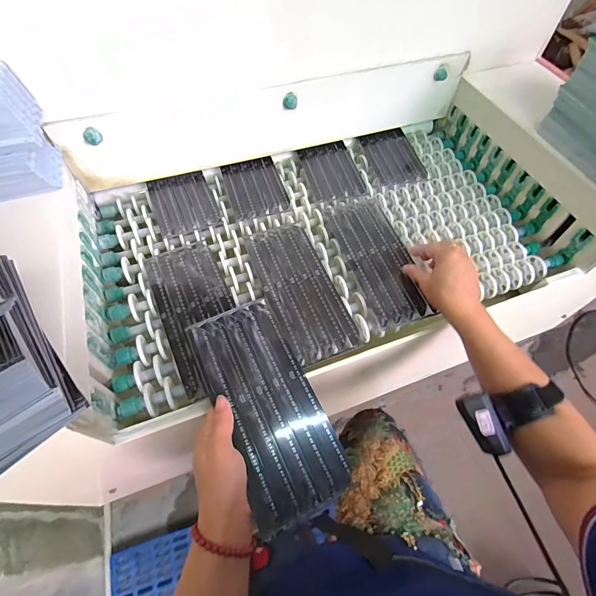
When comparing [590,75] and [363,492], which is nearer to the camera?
[590,75]

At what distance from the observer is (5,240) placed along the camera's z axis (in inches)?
15.60

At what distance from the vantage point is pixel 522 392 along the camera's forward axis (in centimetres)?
38.5

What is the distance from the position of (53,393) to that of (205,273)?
0.274m

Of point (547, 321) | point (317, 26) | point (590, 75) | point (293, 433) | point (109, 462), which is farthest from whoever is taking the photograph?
point (547, 321)

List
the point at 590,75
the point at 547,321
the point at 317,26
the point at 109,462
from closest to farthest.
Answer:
the point at 590,75 < the point at 109,462 < the point at 317,26 < the point at 547,321

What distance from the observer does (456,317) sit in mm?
431

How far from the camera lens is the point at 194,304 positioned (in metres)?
0.488

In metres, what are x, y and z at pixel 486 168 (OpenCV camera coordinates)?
(0.363, -0.249, 0.673)

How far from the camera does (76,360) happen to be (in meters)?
0.370

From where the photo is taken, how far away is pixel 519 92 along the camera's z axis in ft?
2.120

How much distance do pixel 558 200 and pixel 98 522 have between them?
1481mm

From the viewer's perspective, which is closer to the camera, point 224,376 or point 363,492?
point 224,376

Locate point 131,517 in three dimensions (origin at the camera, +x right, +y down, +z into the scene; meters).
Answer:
(-0.561, 0.739, 1.204)

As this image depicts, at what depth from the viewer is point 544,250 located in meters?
0.602

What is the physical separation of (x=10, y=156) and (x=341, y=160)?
0.499 metres

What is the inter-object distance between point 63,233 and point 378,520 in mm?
600

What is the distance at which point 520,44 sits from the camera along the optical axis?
670mm

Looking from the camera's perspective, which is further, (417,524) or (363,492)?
(363,492)

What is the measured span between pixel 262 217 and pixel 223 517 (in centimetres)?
42.8

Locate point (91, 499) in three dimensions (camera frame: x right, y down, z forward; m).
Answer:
(-0.317, 0.309, 0.550)

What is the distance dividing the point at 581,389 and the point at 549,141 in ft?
4.079

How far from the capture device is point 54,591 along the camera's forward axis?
1.114 m
